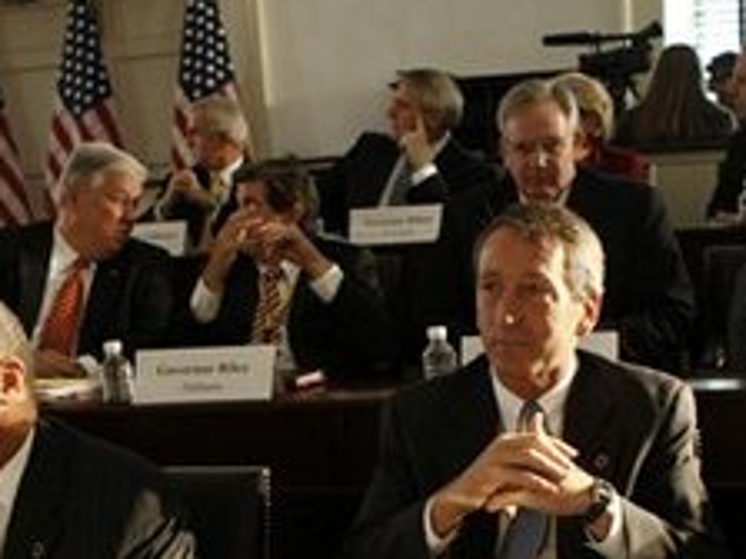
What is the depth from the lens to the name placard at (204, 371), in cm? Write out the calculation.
Edge pixels: (132, 377), (277, 372)
Physical size across the view ≈ 32.5 cm
Size in pixels = √((277 − 132)² + (377 − 372)²) = 145 px
Focal length ≈ 1470 px
Depth = focal length × physical size ÷ size in pixels = 1470 × 32.5 ÷ 145 = 329.5 cm
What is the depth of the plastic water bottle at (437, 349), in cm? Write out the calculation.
Edge pixels: (439, 325), (439, 376)
Physical size across the view ≈ 12.0 cm
Size in pixels = 376 − 325 = 51 px
Depth = focal length × physical size ÷ size in pixels = 1470 × 12.0 ÷ 51 = 345.9 cm
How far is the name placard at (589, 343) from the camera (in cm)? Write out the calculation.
Edge pixels: (459, 348), (620, 344)
Physical size across the view ≈ 32.8 cm
Size in pixels = √((620 − 459)² + (348 − 344)²) = 161 px
Depth = focal length × physical size ÷ size in pixels = 1470 × 32.8 ÷ 161 = 299.5 cm
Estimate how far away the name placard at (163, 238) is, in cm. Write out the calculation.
Edge pixels: (130, 233), (187, 232)
Physical size across the view ≈ 20.0 cm
Size in pixels = √((187 − 130)² + (233 − 232)²) = 57 px
Depth = focal length × physical size ÷ size in pixels = 1470 × 20.0 ÷ 57 = 515.8 cm
